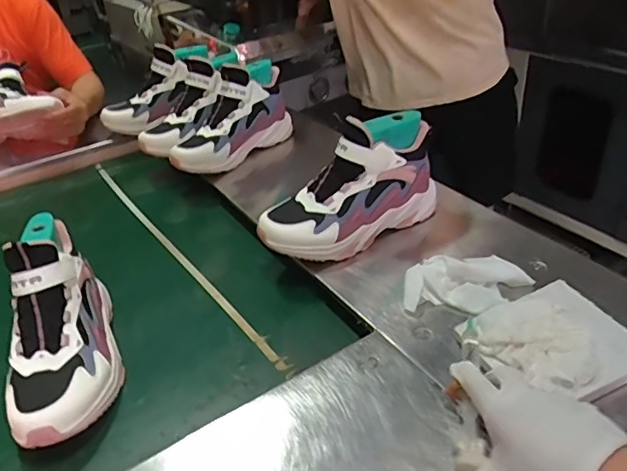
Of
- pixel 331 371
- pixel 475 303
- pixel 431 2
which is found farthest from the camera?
pixel 431 2

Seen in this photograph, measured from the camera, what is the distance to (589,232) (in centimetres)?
194.1

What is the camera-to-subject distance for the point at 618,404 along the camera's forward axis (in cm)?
49.2

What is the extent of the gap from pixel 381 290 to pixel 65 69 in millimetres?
1083

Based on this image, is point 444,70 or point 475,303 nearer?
point 475,303

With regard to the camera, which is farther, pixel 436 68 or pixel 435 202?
pixel 436 68

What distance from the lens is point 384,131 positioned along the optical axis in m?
0.710

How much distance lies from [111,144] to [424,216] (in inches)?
28.58

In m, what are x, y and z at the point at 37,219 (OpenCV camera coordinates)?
(-0.336, -0.019, 0.632)

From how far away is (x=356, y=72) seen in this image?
4.018ft

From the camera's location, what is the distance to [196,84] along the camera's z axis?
1.005m

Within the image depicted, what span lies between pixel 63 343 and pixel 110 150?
66.1cm

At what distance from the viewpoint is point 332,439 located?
0.481m

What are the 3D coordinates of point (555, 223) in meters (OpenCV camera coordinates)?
(0.958, -0.049, 2.061)

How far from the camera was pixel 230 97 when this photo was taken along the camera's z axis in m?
0.942

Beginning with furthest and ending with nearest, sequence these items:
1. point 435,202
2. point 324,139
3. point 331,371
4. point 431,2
point 324,139 > point 431,2 > point 435,202 > point 331,371

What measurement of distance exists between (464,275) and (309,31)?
3.950 feet

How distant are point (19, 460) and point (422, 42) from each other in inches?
39.56

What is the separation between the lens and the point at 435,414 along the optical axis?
0.494 m

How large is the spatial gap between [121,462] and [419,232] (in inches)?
19.71

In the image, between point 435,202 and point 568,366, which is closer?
point 568,366

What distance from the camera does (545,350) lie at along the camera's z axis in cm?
52.0

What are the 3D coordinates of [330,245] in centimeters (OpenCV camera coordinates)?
(2.3, 1.3, 69.4)
